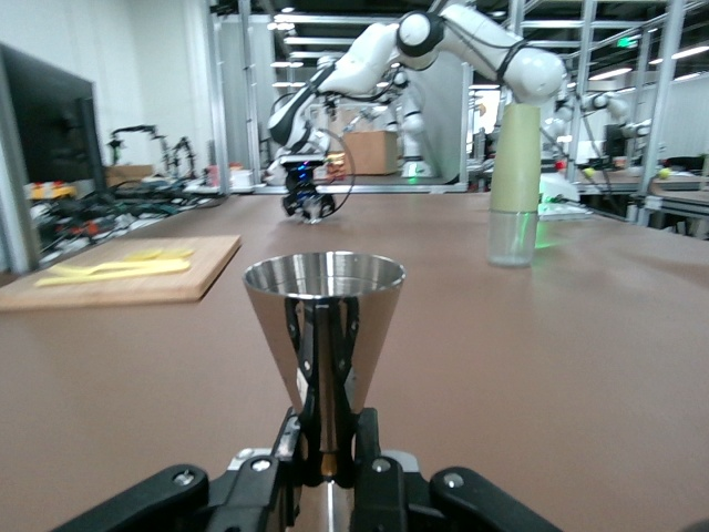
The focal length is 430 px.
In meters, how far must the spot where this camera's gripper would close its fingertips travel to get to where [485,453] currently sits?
0.125

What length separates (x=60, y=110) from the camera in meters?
1.187

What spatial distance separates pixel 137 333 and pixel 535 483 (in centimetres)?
37.1

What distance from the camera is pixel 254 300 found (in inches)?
4.57

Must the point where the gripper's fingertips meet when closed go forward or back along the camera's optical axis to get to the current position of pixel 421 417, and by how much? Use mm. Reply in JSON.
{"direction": "forward", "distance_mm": 117}

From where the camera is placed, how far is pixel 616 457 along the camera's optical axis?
0.793ft

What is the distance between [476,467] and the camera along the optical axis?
0.774ft

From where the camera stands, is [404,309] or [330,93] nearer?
[404,309]

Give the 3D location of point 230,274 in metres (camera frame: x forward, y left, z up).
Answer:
(0.621, 0.185, -0.006)

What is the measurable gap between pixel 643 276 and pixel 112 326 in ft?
2.199

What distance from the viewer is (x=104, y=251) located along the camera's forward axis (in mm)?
711

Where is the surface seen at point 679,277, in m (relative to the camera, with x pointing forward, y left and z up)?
(0.586, -0.442, -0.010)

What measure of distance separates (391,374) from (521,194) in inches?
15.67

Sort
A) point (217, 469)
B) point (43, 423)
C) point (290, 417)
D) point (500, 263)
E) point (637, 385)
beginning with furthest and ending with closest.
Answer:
point (500, 263) > point (637, 385) > point (43, 423) > point (217, 469) > point (290, 417)

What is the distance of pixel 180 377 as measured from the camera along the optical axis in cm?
33.5

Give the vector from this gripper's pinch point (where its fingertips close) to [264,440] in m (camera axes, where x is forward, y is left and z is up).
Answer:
(0.096, 0.047, -0.041)

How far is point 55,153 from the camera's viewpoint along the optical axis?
3.853 ft

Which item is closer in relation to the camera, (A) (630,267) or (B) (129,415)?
(B) (129,415)

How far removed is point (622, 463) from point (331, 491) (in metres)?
0.190

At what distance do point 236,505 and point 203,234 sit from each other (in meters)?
0.928

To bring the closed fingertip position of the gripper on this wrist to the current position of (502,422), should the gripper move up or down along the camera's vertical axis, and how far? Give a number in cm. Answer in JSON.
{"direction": "down", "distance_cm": 3.6}

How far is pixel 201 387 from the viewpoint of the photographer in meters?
0.320

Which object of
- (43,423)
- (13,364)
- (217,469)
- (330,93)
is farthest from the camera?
(330,93)

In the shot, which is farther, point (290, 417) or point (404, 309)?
point (404, 309)

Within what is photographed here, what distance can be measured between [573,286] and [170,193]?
1.387 m

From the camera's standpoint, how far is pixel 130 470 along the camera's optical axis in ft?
0.772

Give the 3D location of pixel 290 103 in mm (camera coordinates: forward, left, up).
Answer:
(1055, 167, 411)
